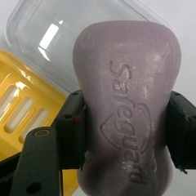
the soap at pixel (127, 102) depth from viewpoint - 7.2 cm
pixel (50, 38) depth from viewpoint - 17.1 cm
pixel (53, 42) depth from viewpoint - 17.2 cm
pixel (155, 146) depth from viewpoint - 7.6 cm
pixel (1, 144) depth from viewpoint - 17.5 cm
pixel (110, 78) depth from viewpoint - 7.1 cm
